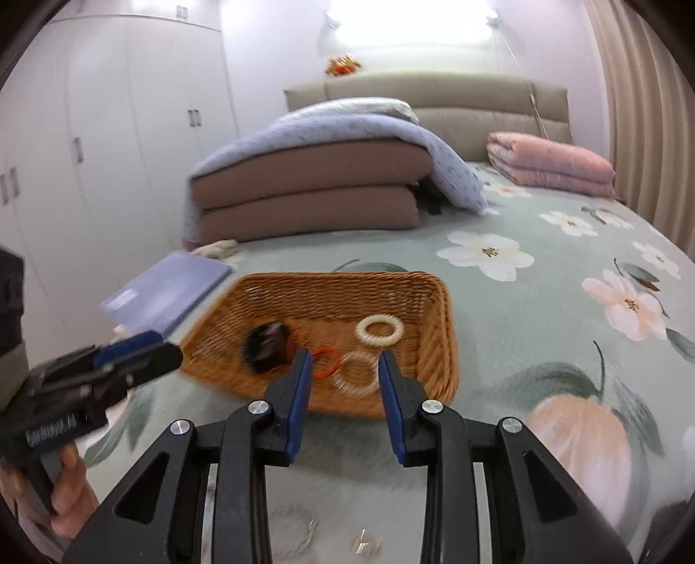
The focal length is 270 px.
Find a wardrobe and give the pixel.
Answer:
(108, 151)

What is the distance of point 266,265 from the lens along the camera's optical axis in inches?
21.08

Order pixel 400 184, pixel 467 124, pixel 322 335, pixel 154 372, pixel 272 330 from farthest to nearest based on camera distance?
pixel 467 124 > pixel 400 184 > pixel 322 335 > pixel 272 330 > pixel 154 372

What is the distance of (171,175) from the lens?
45.63 inches

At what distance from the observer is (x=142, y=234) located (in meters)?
1.016

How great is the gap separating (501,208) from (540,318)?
49.2 cm

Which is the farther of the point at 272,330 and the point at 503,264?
the point at 503,264

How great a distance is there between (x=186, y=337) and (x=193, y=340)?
1.1cm

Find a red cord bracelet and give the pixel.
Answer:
(326, 359)

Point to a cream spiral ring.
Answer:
(378, 330)

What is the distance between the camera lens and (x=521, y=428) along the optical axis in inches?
2.23

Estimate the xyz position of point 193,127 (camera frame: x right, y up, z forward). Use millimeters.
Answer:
(-955, 1015, 1243)

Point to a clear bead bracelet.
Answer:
(354, 375)

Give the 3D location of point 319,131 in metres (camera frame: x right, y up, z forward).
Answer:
(-0.061, 0.354, 0.522)

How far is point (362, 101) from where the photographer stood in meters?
0.949

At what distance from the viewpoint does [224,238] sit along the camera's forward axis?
0.660 meters

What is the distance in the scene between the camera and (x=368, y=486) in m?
0.174

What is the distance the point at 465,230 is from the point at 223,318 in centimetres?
51.7

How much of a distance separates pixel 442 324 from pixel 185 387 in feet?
1.038

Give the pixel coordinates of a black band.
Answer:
(267, 346)

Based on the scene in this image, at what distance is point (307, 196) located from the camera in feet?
1.953

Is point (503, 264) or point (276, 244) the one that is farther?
point (276, 244)

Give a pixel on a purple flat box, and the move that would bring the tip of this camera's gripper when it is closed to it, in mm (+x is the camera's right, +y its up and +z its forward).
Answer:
[173, 290], offset (-336, 33, 313)
